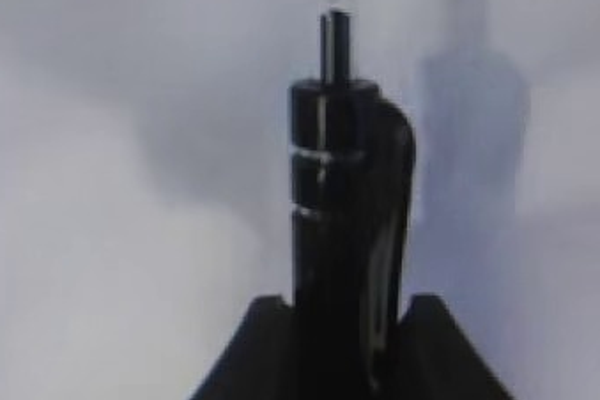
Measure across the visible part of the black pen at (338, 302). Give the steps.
Actual size: about 1.4 cm
Opposite edges: (292, 303), (399, 301)
Size in pixels = sqrt((399 - 292)^2 + (303 - 301)^2) = 107 px
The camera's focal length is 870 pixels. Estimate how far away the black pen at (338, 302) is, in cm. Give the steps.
Distance from the camera = focal length * actual size / size in pixels = 870 * 1.4 / 107 = 11.4 cm
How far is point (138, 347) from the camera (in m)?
0.153
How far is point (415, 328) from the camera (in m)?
0.105
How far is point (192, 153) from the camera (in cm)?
14.4
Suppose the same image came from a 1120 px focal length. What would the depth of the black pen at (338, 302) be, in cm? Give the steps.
Distance from the camera = focal length * actual size / size in pixels = 1120 * 1.4 / 107 = 14.7 cm
